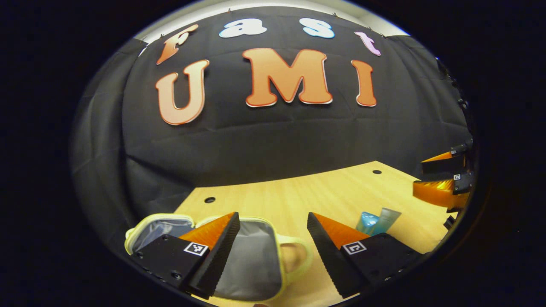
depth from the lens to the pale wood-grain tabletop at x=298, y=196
54.7 cm.
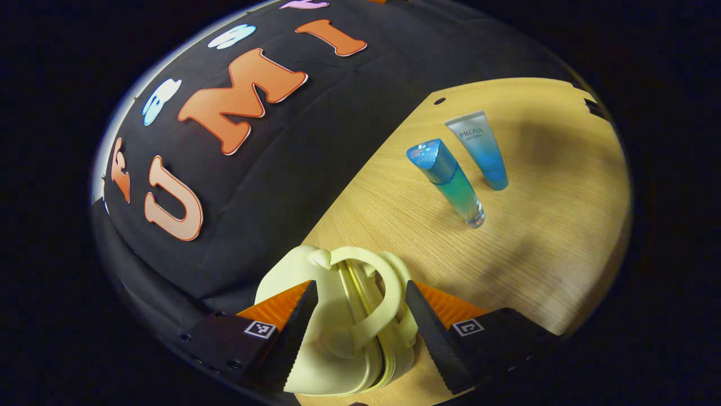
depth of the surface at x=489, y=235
20.4 cm.
